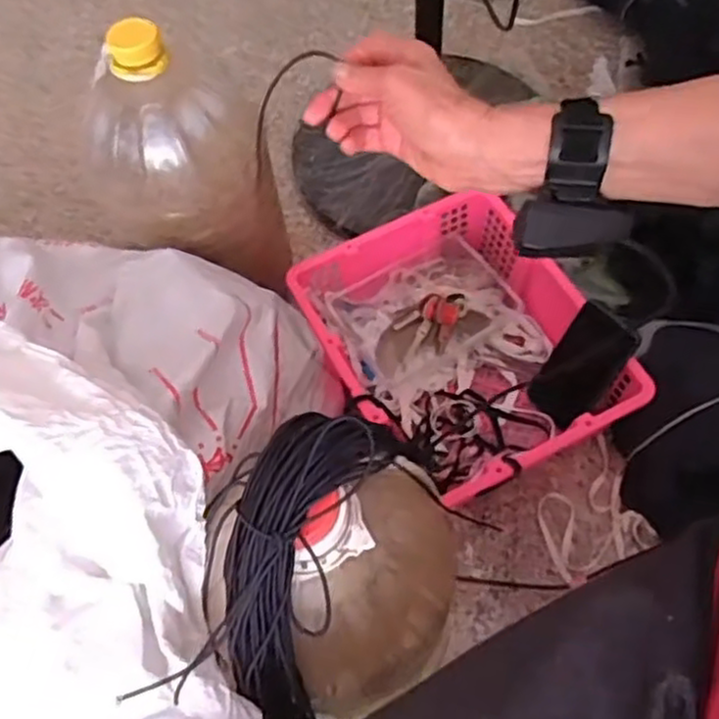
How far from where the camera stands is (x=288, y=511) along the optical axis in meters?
0.42

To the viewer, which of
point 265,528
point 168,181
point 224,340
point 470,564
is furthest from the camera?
point 470,564

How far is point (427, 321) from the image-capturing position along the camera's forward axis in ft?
3.08

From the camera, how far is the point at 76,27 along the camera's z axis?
51.83 inches

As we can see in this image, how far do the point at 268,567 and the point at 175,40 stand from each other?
1.13 meters

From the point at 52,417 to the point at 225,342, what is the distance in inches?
7.65

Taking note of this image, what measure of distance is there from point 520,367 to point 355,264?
9.77 inches

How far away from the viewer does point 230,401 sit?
2.200 ft

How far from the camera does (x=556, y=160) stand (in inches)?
17.63

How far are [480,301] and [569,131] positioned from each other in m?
0.55

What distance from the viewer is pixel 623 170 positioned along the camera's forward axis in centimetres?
44.4

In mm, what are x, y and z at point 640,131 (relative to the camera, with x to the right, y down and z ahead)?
(166, -135, 432)

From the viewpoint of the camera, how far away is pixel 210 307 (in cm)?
71.2

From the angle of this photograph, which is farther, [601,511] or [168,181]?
[601,511]

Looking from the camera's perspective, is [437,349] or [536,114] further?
[437,349]

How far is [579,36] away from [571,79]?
114mm

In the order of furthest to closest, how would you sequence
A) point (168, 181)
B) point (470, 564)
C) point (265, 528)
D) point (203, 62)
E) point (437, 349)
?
point (203, 62)
point (437, 349)
point (470, 564)
point (168, 181)
point (265, 528)

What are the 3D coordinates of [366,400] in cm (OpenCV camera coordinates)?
(0.8, 4.5, 80.5)

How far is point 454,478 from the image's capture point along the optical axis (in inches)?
32.66

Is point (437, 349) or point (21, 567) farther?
point (437, 349)

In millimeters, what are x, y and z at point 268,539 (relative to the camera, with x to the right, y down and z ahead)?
(-52, 103, 418)

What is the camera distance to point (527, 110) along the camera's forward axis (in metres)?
0.44

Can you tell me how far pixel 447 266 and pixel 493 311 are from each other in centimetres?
9.6
